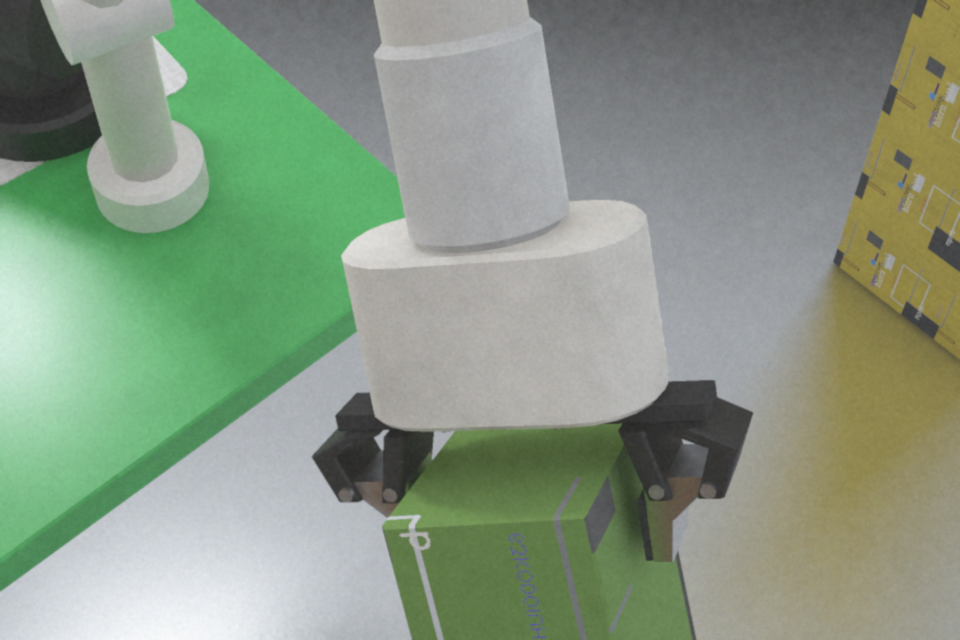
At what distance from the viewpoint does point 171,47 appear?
106.8cm

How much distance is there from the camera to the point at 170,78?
1050 mm

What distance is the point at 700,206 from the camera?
216.5 centimetres

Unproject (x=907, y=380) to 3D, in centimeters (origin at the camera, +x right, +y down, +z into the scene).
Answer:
(54.5, 7.7, 200.6)

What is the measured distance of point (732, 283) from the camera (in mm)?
2091

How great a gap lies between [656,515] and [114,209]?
587 millimetres

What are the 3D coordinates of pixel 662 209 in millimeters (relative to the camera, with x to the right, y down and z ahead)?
(251, -152, 2161)

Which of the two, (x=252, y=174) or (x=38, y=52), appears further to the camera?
(x=252, y=174)

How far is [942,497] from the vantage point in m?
1.911

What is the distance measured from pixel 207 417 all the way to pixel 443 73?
1.736 ft

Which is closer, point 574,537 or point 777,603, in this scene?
point 574,537

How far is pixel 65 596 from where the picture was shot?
1828mm

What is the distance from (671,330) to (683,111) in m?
0.384

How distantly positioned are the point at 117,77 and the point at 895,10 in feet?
5.741

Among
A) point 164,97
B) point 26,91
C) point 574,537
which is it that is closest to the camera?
point 574,537

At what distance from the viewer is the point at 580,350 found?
16.95 inches

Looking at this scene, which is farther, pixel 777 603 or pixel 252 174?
pixel 777 603

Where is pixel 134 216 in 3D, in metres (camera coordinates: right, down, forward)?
(-0.211, -0.063, 0.960)

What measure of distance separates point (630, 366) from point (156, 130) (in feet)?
1.830

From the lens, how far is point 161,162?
0.950m

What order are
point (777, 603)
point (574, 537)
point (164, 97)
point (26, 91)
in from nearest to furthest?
point (574, 537) < point (164, 97) < point (26, 91) < point (777, 603)

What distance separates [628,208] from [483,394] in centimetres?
6.7

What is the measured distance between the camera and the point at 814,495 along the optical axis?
1911 mm
